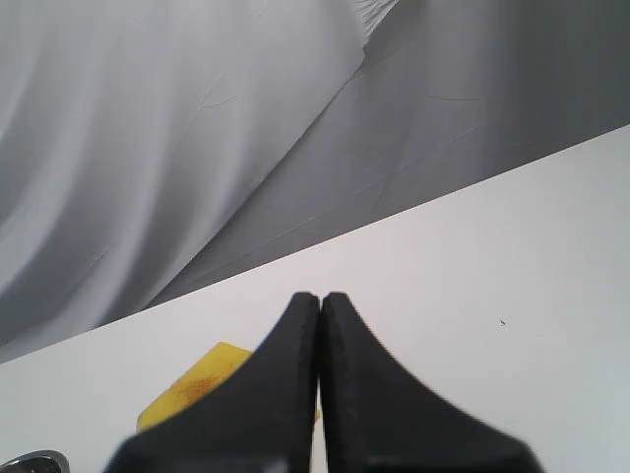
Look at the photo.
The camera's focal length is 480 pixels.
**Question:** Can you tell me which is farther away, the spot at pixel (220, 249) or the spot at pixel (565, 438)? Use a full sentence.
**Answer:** Of the spot at pixel (220, 249) and the spot at pixel (565, 438), the more remote from the camera is the spot at pixel (220, 249).

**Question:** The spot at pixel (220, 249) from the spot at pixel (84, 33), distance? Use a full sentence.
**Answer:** The direct distance between the spot at pixel (220, 249) and the spot at pixel (84, 33) works out to 0.582 m.

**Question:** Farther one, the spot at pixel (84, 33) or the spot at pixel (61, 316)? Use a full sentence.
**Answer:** Ranking the spot at pixel (84, 33) and the spot at pixel (61, 316) by depth, the farther comes out as the spot at pixel (61, 316).

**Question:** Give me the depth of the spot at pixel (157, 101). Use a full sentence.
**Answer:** In this image, the depth of the spot at pixel (157, 101) is roughly 1.100 m.

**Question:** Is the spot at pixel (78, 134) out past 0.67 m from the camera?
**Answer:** yes

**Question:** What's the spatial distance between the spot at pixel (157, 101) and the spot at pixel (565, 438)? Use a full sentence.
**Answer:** Taking depth into account, the spot at pixel (157, 101) and the spot at pixel (565, 438) are 1.022 m apart.

